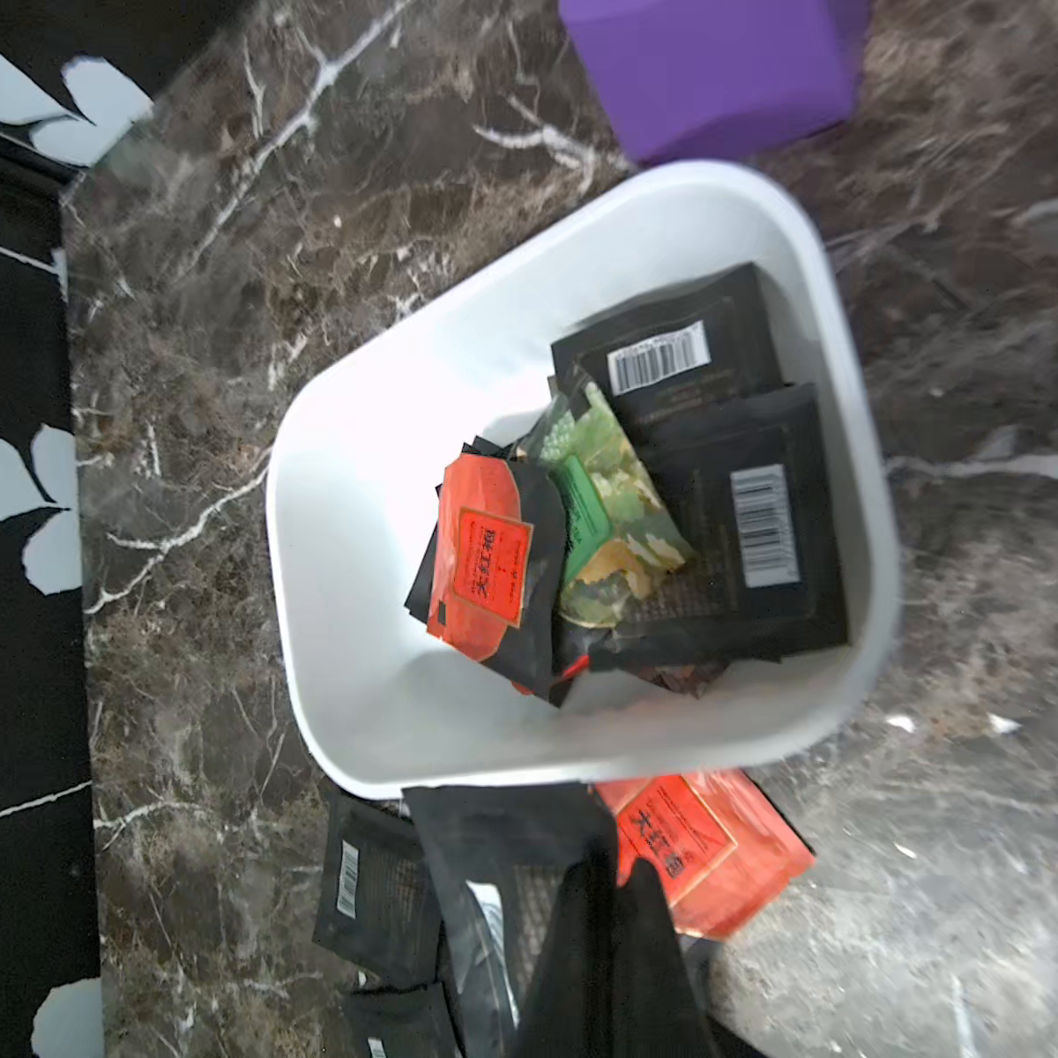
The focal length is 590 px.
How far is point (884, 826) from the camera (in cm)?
20.4
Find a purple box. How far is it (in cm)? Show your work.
Location: (718, 78)
Endpoints: (593, 81), (857, 81)
Size in the image = 857 - 593 = 264 px
Actual size ≈ 9.0 cm
Depth = focal length · actual size / size in the image = 590 · 9.0 / 264 = 20.1 cm
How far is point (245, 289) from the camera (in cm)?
38.8
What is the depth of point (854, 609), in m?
0.168
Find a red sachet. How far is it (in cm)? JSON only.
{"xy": [701, 821], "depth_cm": 22.6}
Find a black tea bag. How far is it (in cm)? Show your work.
Location: (377, 912)
Endpoints: (372, 971), (392, 816)
Size in the image = √((392 - 372)² + (971 - 816)²) = 156 px
Actual size ≈ 7.9 cm
Depth = focal length · actual size / size in the image = 590 · 7.9 / 156 = 29.9 cm
